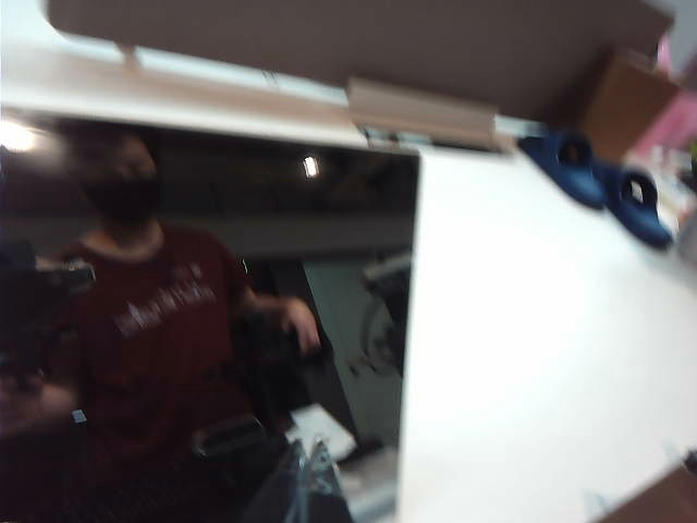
Q1. Give me the range from the camera to the spot at pixel 492,384. Report lengths in inches. Answer in a sentence.
A1. By my estimate, the spot at pixel 492,384 is 18 in from the camera.

Q2. I'd like the distance from the camera to the spot at pixel 25,84. Report lengths in inches. Answer in a sentence.
A2. The distance between the lens and the spot at pixel 25,84 is 21 in.

Q3. The spot at pixel 590,112 — depth (inches)? Answer in a sentence.
A3. Seen from the camera, the spot at pixel 590,112 lies at a depth of 43 in.

